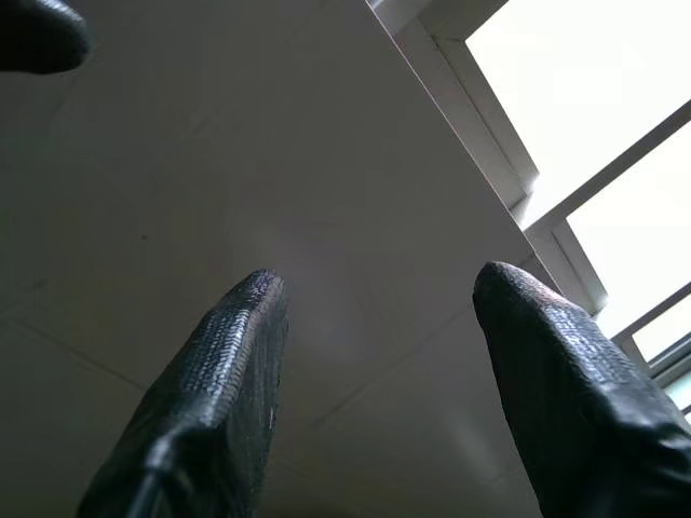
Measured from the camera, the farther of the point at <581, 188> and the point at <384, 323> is the point at <581, 188>.
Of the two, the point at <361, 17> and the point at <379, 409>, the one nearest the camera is the point at <361, 17>.
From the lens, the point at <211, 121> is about 0.224 m away.
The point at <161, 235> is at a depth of 0.243 m.
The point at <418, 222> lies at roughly 0.274 m from the camera.
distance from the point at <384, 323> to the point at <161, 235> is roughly 0.155 m
